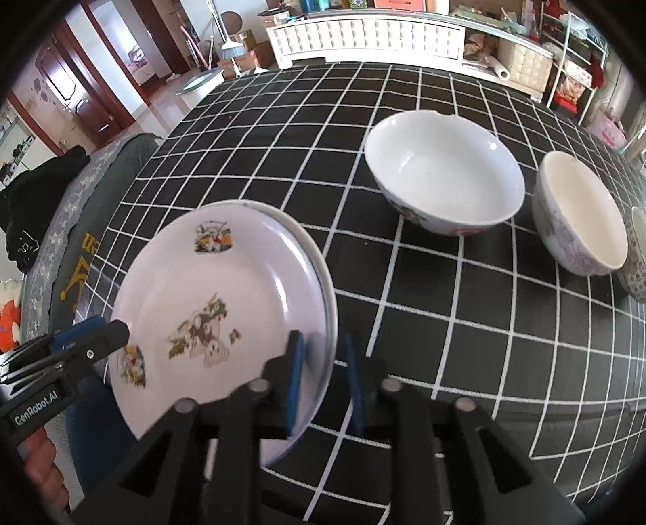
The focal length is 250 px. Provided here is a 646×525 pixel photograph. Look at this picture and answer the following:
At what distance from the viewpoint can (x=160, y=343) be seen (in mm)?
153

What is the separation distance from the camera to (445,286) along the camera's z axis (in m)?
0.161

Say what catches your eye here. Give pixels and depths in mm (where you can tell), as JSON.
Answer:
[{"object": "smaller floral bowl", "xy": [577, 213]}, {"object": "large white bowl", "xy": [444, 173], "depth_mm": 172}]

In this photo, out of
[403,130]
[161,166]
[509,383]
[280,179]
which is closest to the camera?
[509,383]

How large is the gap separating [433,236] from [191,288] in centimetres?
18.9

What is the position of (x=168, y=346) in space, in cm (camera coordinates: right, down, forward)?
(-11.6, 5.4, 15.3)

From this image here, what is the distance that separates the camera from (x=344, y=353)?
0.157m

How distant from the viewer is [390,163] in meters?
0.165

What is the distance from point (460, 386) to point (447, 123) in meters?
0.200

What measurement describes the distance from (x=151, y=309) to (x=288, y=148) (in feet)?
0.693

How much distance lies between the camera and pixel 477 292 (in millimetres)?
155

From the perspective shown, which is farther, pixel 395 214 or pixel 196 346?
pixel 395 214

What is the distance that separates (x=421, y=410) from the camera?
0.204ft

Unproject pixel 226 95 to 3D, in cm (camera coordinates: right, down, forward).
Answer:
(-18.3, -33.5, 34.8)

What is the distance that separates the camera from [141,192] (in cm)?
28.3

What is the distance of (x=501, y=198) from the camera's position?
0.135m

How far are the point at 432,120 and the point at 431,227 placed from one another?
0.101m

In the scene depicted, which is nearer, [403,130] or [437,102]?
[403,130]
